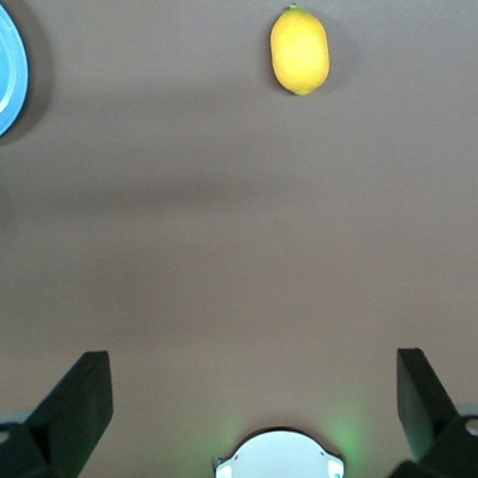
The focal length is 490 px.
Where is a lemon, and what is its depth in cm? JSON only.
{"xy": [300, 45], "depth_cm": 48.3}
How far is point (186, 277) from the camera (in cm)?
61.2
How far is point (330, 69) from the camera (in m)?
0.545
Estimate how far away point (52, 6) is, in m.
0.515
